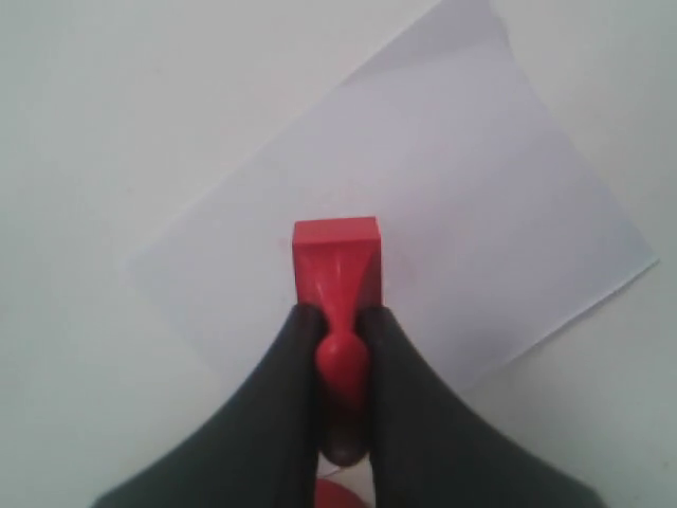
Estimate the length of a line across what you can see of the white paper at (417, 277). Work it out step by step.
True size ~ 10.7 cm
Edge pixels: (295, 120), (490, 371)
Size in pixels = sqrt((490 - 295)**2 + (371 - 120)**2) = 318 px
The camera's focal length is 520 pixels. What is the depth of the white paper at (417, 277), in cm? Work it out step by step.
Depth = focal length * true size / size in pixels = 520 * 10.7 / 318 = 17.5 cm
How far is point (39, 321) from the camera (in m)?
0.185
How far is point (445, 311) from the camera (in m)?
0.177
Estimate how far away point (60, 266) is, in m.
0.181
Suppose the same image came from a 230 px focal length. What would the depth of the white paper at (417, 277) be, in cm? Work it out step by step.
Depth = focal length * true size / size in pixels = 230 * 10.7 / 318 = 7.7 cm
